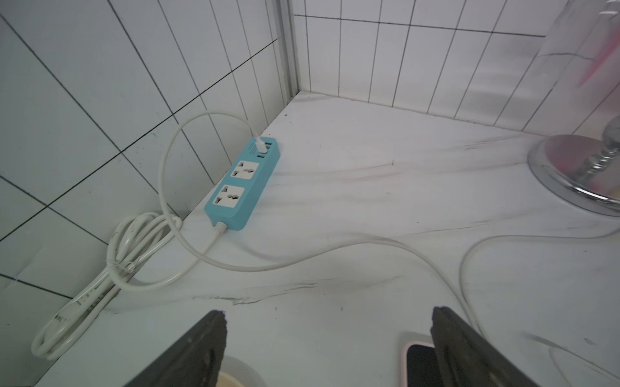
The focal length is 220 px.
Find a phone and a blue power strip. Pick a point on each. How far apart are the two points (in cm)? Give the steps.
Phone: pixel (420, 374), depth ≈ 19.5 cm
Blue power strip: pixel (231, 203), depth ≈ 29.5 cm
Offset across the image ≈ 25.2 cm
Depth offset = 29.5 - 19.5 = 10.0 cm
Total distance = √(offset across the image² + depth offset²) = √(25.2² + 10.0²) = 27.1 cm
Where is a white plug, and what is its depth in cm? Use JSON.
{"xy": [261, 147], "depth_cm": 34.8}
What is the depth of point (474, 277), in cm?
24.9
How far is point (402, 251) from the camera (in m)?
0.271
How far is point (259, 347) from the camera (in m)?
0.216
